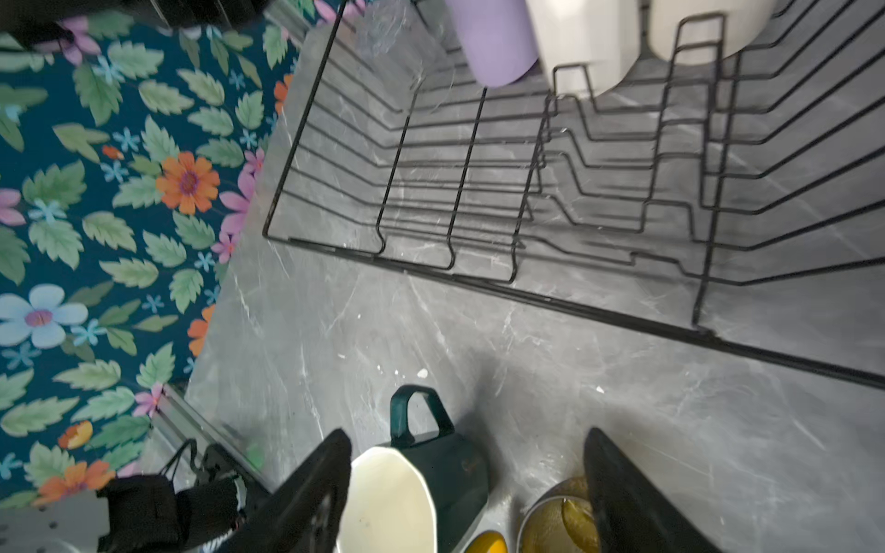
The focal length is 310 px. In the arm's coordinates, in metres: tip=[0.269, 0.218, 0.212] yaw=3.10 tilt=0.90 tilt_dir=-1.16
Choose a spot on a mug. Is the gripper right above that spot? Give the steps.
Mug: at (431, 496)
Where the gripper would land: (573, 404)
Gap right in the picture ~ -0.072 m
Gap up in the picture ~ -0.047 m
Picture right, in the arm's axes = (cos(yaw), sin(yaw)) = (cos(3.10), sin(3.10)) = (-0.999, 0.042)
Picture up, in the arm's axes = (-sin(yaw), cos(yaw)) = (-0.042, -0.999)
Move = gap right * picture right + gap up * picture up = -0.072 * (-0.999, 0.042) + (-0.047) * (-0.042, -0.999) = (0.074, 0.044) m
Goal = tip + move = (0.269, 0.218) + (0.074, 0.044) = (0.343, 0.262) m
Distance to move = sqrt(0.074**2 + 0.044**2) = 0.086 m
Lined up (within 0.02 m)? 0.086 >= 0.02, so no
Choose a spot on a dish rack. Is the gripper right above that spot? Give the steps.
Dish rack: at (671, 208)
Where the gripper would land: (573, 404)
Gap right in the picture ~ 0.094 m
Gap up in the picture ~ 0.144 m
Picture right, in the arm's axes = (cos(yaw), sin(yaw)) = (cos(3.10), sin(3.10)) = (-0.999, 0.042)
Picture up, in the arm's axes = (-sin(yaw), cos(yaw)) = (-0.042, -0.999)
Move = gap right * picture right + gap up * picture up = 0.094 * (-0.999, 0.042) + 0.144 * (-0.042, -0.999) = (-0.100, -0.140) m
Goal = tip + move = (0.269, 0.218) + (-0.100, -0.140) = (0.169, 0.078) m
Distance to move = sqrt((-0.100)**2 + (-0.140)**2) = 0.172 m
Lined up (within 0.02 m)? 0.172 >= 0.02, so no
